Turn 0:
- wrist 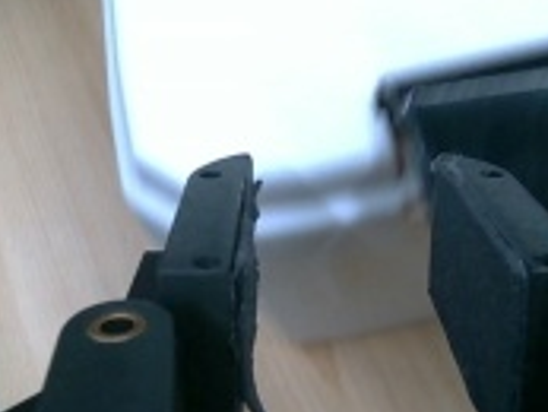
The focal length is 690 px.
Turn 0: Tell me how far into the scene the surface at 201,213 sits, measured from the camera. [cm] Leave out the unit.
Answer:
8.8
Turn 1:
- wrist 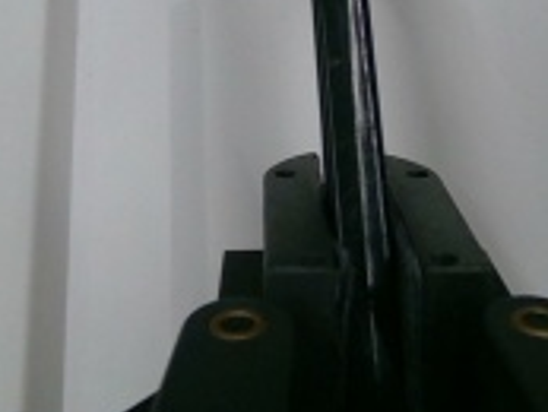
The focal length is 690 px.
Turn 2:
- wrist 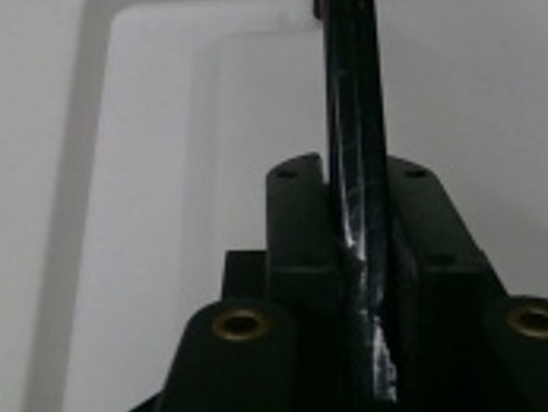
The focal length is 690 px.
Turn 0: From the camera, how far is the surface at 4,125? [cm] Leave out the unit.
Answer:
33.3
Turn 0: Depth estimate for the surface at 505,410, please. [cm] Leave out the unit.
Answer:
7.8
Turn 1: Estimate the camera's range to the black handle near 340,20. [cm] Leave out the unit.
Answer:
9.4
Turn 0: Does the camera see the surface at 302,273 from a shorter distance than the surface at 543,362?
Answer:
nope
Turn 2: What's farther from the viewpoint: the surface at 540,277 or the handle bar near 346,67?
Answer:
surface at 540,277
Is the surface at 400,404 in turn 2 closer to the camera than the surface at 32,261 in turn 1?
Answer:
yep
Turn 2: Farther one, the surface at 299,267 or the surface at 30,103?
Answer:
surface at 30,103
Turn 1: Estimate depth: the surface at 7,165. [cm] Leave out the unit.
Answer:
18.7
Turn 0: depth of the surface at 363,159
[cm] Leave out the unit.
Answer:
15.3
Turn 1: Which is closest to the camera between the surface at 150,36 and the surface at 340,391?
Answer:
surface at 340,391
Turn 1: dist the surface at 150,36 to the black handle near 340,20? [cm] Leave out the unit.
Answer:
12.2
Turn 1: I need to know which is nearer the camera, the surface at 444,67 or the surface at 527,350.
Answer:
surface at 527,350
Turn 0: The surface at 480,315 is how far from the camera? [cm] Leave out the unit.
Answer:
8.5
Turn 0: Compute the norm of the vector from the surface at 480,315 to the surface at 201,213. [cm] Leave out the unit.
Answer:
3.7
